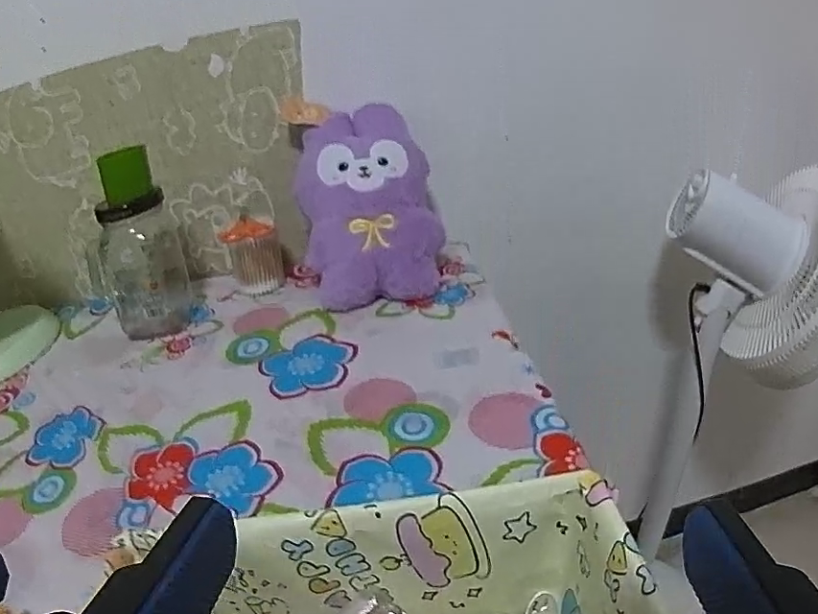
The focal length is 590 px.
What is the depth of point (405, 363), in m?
0.473
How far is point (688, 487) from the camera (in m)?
1.072
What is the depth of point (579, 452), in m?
0.375
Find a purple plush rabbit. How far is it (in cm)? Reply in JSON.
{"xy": [358, 184], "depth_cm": 54.5}
